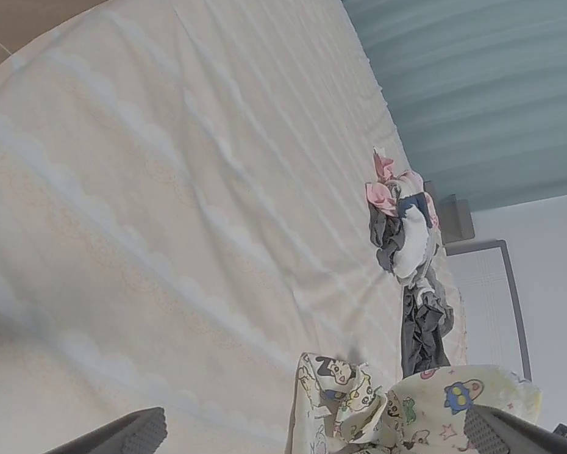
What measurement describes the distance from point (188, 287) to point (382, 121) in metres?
1.045

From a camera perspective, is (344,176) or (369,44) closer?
(344,176)

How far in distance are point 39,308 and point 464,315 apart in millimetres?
1899

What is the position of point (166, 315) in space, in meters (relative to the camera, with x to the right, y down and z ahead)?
(-0.084, 0.061, 0.214)

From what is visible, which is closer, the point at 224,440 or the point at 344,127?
the point at 224,440

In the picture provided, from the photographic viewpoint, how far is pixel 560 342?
129.9cm

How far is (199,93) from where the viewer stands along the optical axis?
0.302m

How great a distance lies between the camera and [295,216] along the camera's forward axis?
408 mm

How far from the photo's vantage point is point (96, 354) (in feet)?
0.535

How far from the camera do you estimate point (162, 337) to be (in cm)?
20.5

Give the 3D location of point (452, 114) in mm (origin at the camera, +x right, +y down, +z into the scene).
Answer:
(897, -629, 1532)

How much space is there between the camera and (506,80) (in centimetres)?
128.1

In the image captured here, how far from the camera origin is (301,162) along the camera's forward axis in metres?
0.457

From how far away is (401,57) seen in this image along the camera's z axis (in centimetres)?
135.5

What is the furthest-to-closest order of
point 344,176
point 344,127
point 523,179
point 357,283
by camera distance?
point 523,179 → point 344,127 → point 344,176 → point 357,283

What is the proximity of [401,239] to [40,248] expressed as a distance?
2.189 ft

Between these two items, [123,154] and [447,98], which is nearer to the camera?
[123,154]

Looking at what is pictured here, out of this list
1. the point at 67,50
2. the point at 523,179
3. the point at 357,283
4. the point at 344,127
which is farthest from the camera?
the point at 523,179

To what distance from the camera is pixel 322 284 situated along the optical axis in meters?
0.424

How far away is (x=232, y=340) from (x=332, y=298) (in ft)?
0.708

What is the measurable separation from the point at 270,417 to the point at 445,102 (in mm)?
1713

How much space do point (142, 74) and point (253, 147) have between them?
150 mm

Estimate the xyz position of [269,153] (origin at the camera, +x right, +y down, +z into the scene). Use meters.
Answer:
(-0.018, -0.091, 0.388)
